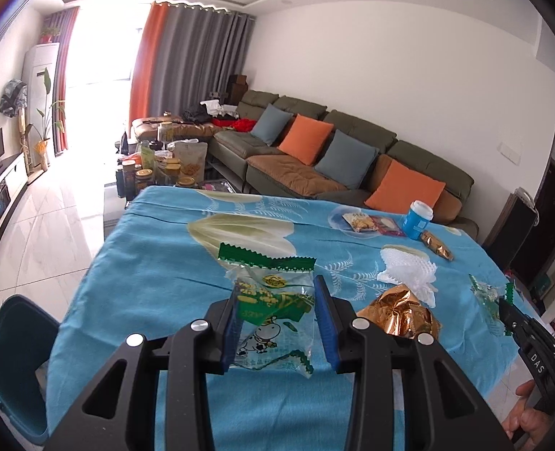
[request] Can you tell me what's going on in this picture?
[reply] A black gripper holds a clear and green crumpled wrapper above a table with a blue cloth, in a living room with a long sofa behind it.
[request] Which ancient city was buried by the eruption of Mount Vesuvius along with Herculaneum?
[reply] Pompeii was buried by the eruption along with Herculaneum.
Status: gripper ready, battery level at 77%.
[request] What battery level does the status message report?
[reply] The battery level is 77%.
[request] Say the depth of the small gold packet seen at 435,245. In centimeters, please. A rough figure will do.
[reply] 40 cm from the camera.
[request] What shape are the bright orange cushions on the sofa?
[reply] The orange cushions are roughly square.
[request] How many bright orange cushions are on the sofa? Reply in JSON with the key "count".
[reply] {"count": 2}
